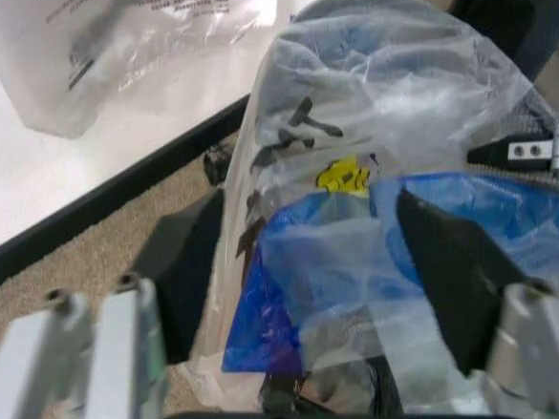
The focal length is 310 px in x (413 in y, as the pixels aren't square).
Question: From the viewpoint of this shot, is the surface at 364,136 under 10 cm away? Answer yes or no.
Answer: no

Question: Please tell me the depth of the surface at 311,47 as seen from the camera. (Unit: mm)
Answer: 193 mm

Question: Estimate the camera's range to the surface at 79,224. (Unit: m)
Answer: 0.484 m

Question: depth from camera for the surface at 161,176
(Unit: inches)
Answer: 21.3 in

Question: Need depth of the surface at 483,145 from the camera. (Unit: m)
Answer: 0.236 m

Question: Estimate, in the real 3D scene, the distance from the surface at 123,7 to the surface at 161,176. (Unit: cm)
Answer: 23.6 cm

